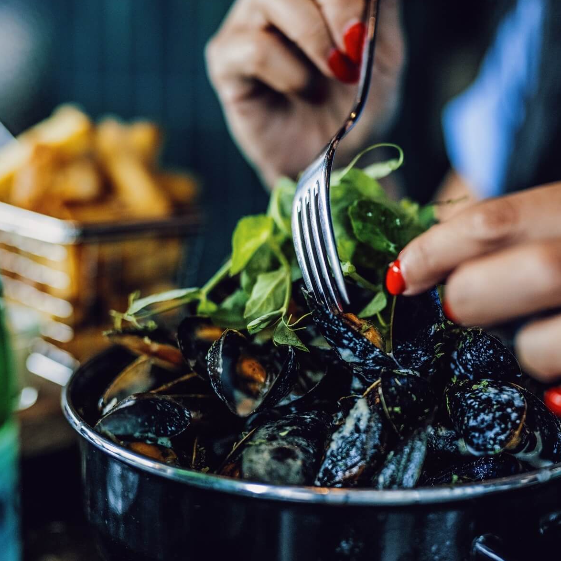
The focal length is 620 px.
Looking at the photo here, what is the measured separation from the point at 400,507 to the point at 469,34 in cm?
290

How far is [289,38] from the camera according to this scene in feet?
2.46

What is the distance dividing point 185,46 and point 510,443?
235cm

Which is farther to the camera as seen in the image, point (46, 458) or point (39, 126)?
point (39, 126)

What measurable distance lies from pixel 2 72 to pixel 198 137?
757 mm

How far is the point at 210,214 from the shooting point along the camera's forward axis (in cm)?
260

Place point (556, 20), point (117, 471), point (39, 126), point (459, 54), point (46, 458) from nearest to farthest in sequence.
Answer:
point (117, 471) < point (46, 458) < point (556, 20) < point (39, 126) < point (459, 54)

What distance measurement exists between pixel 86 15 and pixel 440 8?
1539 millimetres

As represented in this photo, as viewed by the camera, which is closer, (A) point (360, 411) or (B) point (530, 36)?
(A) point (360, 411)

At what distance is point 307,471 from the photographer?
1.21ft

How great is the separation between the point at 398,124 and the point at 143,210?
6.35 feet

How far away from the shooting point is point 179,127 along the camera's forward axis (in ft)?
8.18

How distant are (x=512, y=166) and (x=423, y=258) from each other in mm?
1104

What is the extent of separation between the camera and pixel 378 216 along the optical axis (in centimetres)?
48

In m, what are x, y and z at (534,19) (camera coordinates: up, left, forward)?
(0.57, -0.55, 1.34)

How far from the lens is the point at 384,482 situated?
36cm

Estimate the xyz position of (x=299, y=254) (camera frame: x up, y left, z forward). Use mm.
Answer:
(18, -13, 442)

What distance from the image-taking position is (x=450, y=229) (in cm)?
35

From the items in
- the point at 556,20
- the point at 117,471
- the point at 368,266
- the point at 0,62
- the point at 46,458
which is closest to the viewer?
the point at 117,471

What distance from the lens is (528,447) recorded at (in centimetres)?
39

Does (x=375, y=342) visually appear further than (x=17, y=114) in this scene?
No

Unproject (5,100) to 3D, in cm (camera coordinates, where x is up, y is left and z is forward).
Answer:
(66, 100, 222)

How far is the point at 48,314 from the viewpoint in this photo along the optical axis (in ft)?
3.59
